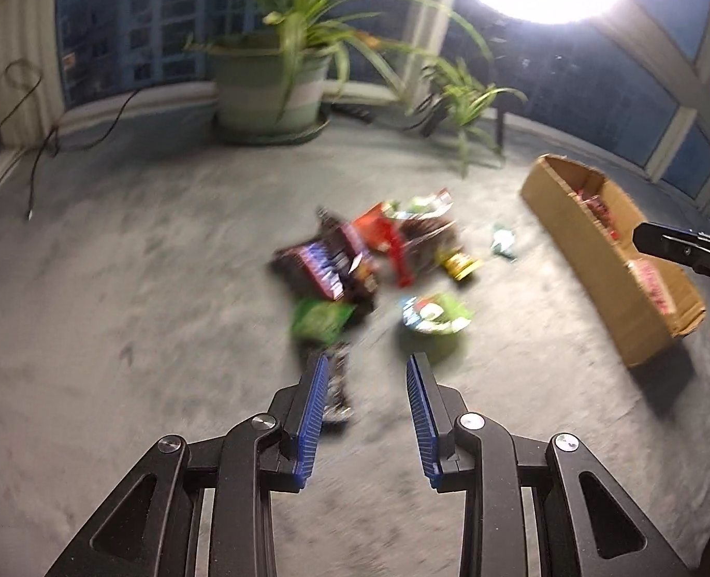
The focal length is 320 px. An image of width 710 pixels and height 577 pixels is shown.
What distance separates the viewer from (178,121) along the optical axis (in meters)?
0.354

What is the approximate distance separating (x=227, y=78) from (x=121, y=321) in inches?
10.11

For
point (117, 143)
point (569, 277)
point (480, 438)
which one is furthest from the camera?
point (117, 143)

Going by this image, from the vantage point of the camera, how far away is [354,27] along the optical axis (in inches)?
14.86

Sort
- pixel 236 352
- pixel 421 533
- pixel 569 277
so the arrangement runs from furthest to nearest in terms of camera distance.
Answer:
pixel 569 277 → pixel 236 352 → pixel 421 533

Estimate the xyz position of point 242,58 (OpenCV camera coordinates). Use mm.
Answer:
(-112, -221, 236)

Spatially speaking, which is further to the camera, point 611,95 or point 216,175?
point 611,95

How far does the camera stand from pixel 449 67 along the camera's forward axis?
11.75 inches

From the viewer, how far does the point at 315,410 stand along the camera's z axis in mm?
93

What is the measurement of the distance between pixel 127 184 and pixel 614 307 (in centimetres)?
50.8

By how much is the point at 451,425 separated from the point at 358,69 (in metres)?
0.550

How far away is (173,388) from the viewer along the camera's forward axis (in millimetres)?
162

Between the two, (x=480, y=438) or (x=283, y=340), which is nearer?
(x=480, y=438)

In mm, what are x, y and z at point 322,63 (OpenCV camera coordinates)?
(-37, -241, 280)

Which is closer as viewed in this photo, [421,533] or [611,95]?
[421,533]

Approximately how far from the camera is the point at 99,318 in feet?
0.576

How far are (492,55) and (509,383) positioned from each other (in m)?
0.397

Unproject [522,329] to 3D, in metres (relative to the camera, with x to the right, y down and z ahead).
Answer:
(0.133, 0.033, 0.228)

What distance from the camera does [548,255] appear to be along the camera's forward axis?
0.959 feet

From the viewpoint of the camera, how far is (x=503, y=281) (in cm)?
25.7

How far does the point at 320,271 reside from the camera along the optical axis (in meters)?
0.208

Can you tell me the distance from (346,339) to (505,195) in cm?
28.1

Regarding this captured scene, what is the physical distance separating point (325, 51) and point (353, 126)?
5.41 inches
